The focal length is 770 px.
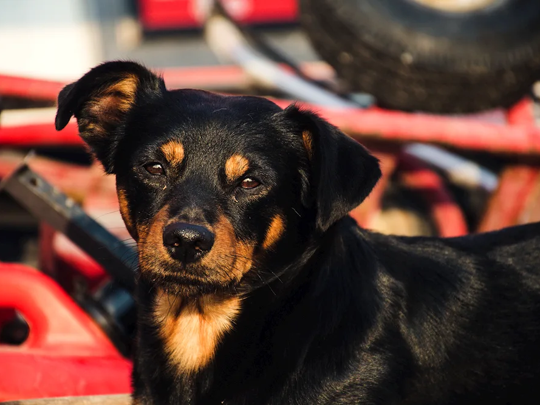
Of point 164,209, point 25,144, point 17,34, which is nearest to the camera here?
point 164,209

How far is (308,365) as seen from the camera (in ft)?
7.25

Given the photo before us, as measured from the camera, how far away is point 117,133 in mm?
2616

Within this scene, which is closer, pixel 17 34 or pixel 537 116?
pixel 537 116

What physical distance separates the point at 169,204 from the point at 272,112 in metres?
0.52

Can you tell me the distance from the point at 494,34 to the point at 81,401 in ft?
9.12

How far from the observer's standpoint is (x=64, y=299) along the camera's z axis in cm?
290

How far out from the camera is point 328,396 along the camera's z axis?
218 cm

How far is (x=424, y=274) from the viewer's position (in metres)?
2.46

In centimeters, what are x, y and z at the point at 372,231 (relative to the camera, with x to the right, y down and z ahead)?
(35, 10, 260)

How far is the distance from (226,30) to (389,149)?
96.8 inches

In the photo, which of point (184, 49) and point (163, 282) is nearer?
point (163, 282)

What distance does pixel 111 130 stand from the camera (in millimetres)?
2651

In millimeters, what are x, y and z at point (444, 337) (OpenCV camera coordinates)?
(536, 414, 2369)

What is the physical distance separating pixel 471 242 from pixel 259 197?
0.79 metres

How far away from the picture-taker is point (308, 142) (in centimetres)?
249

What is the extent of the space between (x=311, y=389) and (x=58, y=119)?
110 centimetres

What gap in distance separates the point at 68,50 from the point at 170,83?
9756 mm

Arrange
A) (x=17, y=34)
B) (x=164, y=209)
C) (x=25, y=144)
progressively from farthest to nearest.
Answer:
(x=17, y=34)
(x=25, y=144)
(x=164, y=209)

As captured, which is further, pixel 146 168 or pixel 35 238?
pixel 35 238

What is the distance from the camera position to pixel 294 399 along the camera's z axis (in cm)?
218

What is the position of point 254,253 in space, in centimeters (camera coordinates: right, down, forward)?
(-5, 16, 237)

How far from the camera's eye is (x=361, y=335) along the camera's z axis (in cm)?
225
